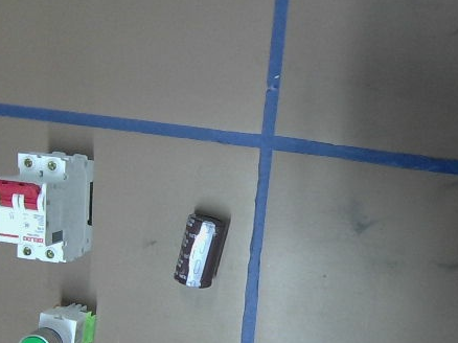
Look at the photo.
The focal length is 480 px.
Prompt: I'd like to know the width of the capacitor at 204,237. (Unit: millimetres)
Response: Probably around 30 millimetres.

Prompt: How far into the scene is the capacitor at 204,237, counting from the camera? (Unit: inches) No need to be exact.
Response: I'd say 14 inches.

